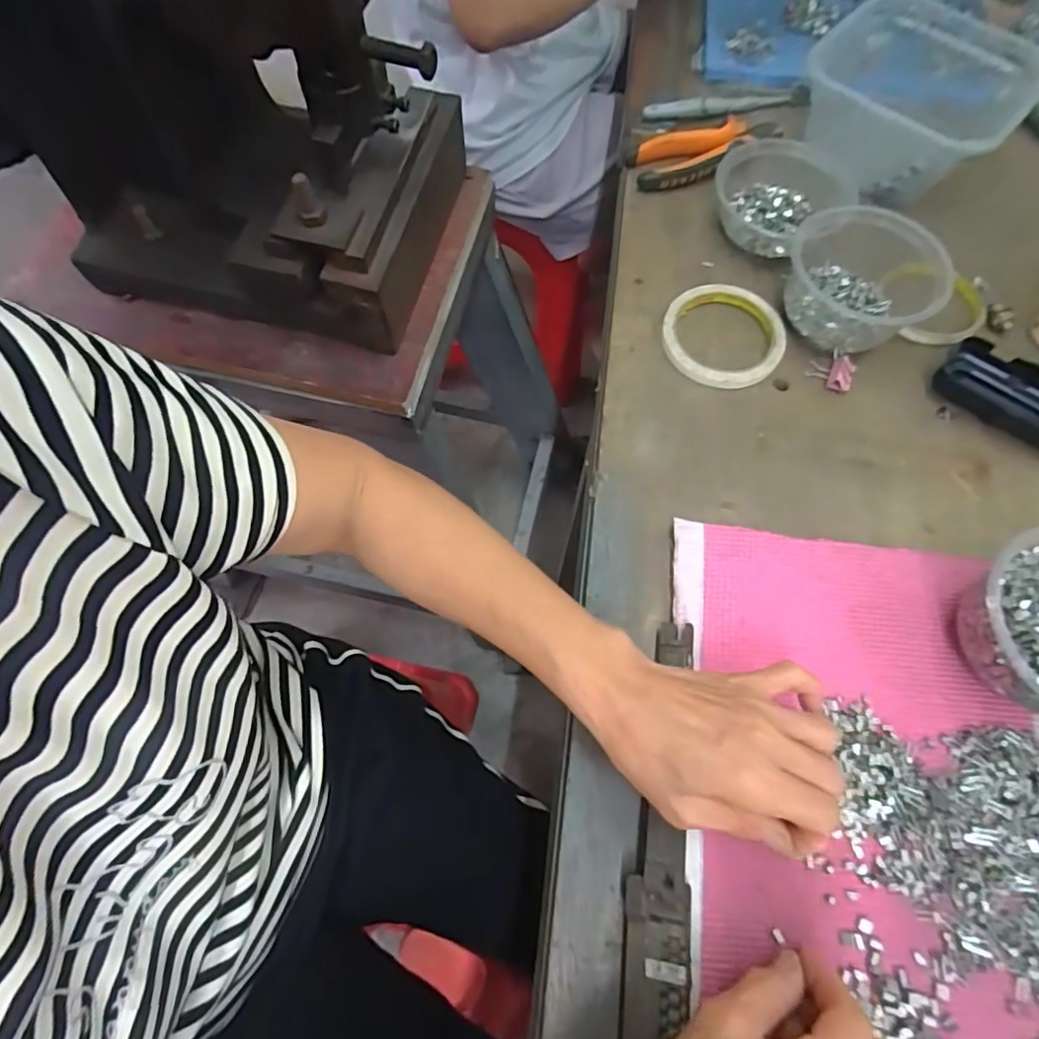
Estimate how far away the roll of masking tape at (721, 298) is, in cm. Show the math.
Edges: (661, 338), (786, 339)
Actual size across the line of sight ≈ 10.3 cm
Size in the image = √((786 − 661)² + (339 − 338)²) = 125 px
Focal length ≈ 560 px
Depth = focal length × actual size / size in the image = 560 × 10.3 / 125 = 46.1 cm
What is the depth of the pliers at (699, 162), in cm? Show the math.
Edges: (626, 166), (782, 132)
Actual size across the line of sight ≈ 15.1 cm
Size in the image = √((782 − 626)² + (166 − 132)²) = 160 px
Depth = focal length × actual size / size in the image = 560 × 15.1 / 160 = 52.9 cm
